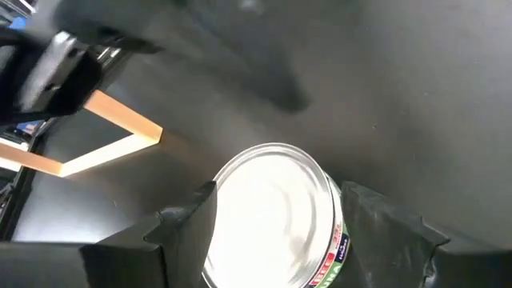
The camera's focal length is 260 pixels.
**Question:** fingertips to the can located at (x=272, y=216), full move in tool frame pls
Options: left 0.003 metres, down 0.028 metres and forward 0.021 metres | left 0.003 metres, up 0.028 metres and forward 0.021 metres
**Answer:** left 0.003 metres, down 0.028 metres and forward 0.021 metres

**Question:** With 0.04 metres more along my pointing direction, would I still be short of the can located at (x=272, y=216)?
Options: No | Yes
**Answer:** No

